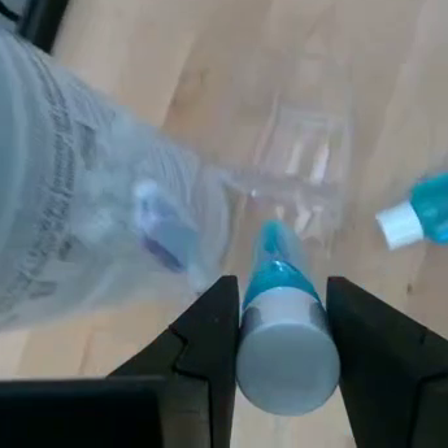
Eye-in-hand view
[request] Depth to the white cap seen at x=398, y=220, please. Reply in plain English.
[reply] 23.0 centimetres from the camera.
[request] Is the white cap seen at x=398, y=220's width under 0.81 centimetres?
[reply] no
